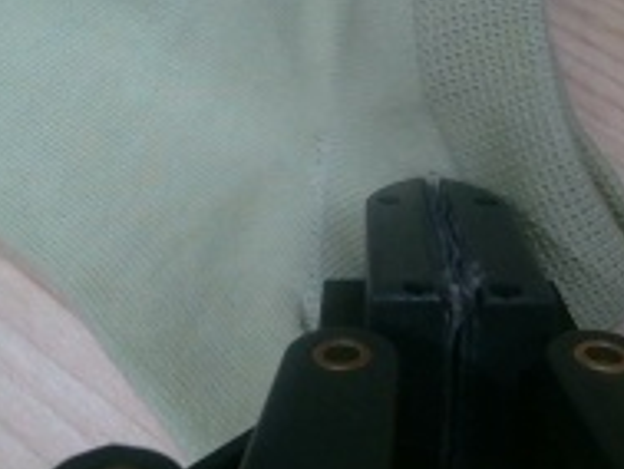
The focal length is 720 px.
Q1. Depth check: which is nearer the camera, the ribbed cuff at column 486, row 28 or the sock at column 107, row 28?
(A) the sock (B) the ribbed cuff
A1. (B)

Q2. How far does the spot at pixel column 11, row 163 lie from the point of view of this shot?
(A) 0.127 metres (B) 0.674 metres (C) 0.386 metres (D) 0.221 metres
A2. (A)

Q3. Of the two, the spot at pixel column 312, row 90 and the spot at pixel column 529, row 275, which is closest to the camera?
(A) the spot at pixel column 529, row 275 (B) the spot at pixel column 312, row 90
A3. (A)

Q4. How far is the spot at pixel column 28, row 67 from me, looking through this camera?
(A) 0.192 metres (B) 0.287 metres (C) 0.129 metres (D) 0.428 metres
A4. (C)

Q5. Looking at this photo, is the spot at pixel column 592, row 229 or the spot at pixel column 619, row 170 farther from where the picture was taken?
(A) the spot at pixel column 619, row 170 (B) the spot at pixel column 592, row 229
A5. (A)

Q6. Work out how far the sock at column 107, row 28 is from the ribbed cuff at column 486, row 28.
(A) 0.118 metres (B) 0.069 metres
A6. (B)

